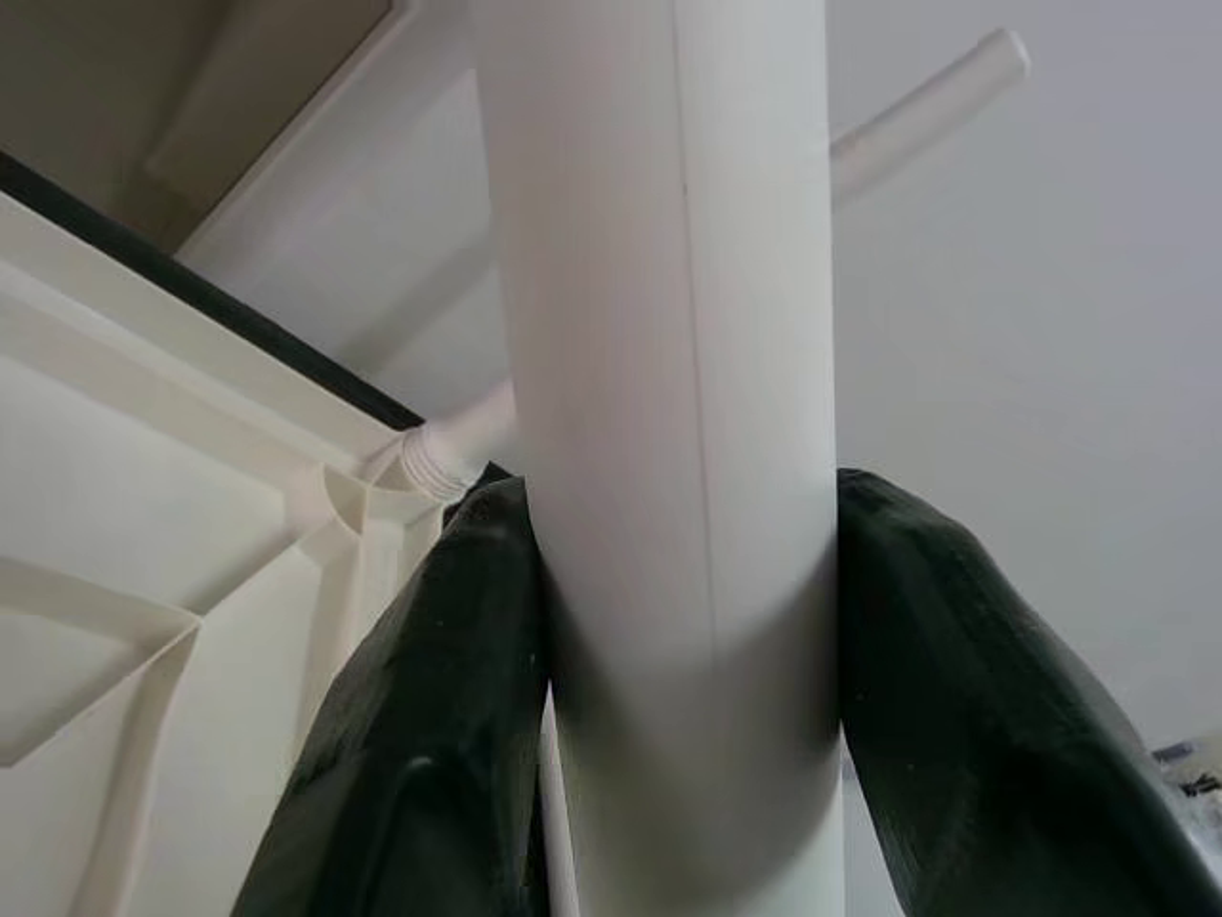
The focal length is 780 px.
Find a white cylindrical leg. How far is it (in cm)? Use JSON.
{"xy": [655, 128], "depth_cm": 6.5}
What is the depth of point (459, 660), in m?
0.06
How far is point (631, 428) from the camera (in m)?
0.07
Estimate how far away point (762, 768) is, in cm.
7.6
